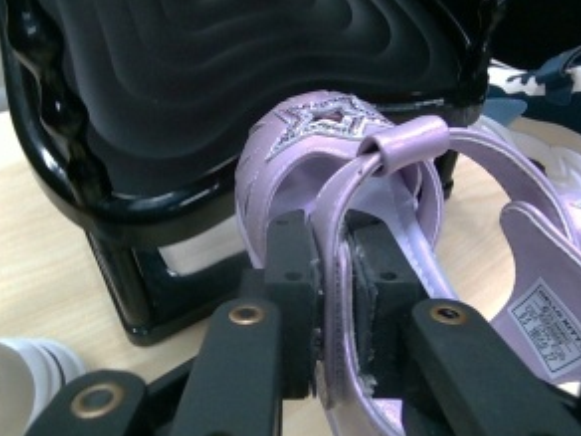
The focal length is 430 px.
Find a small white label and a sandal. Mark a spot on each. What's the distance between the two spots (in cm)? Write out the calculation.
Small white label: at (560, 339), depth ~ 11.5 cm
Sandal: at (375, 164), depth ~ 9.5 cm
Offset across the image ~ 7.0 cm
Depth offset = 11.5 - 9.5 = 2.0 cm
Total distance = sqrt(offset across the image**2 + depth offset**2) = sqrt(7.0**2 + 2.0**2) = 7.3 cm
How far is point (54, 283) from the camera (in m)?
0.284
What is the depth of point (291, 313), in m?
0.078
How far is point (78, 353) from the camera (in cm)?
24.9
